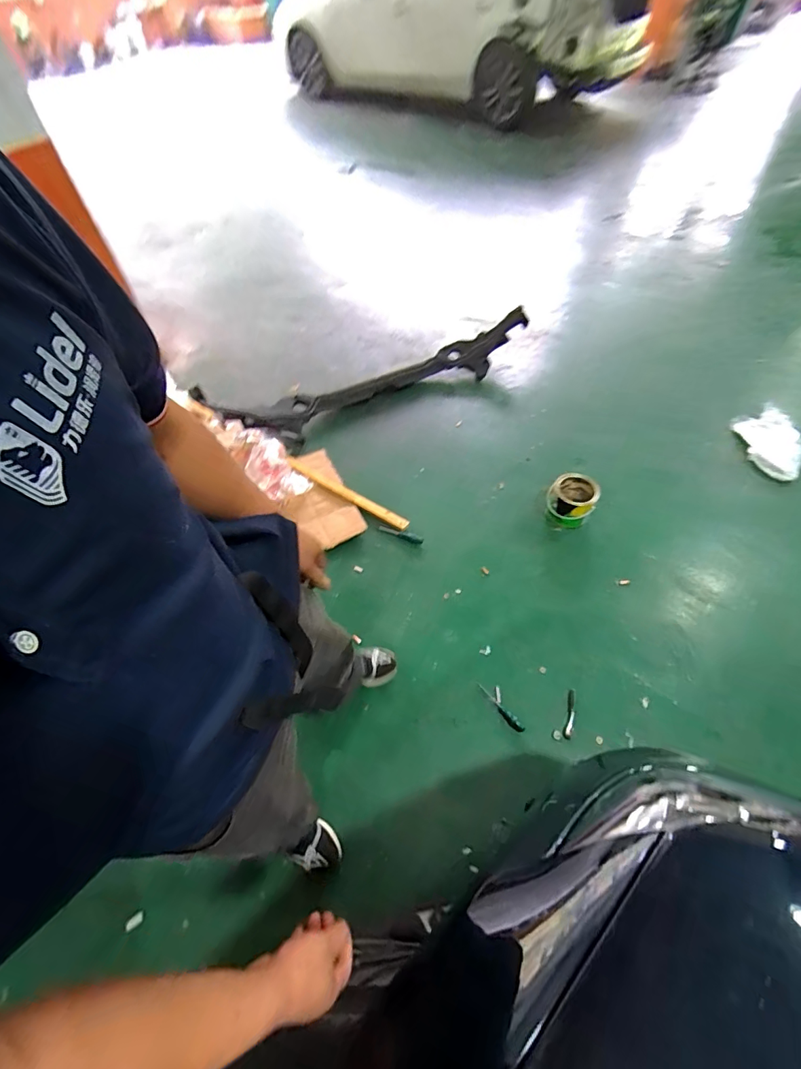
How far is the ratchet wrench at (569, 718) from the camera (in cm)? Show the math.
Edges: (573, 690), (566, 740)
Real span across the line of sight: about 14.9 cm
Span in the image = sqrt((573 - 566)^2 + (740 - 690)^2) = 50 px
Focal length: about 440 px
Depth = focal length * real span / span in the image = 440 * 14.9 / 50 = 131.1 cm
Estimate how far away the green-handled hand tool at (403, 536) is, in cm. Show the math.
Edges: (378, 525), (422, 544)
Real span across the line of sight: about 18.8 cm
Span in the image = sqrt((422 - 378)^2 + (544 - 525)^2) = 48 px
Depth = focal length * real span / span in the image = 440 * 18.8 / 48 = 172.3 cm
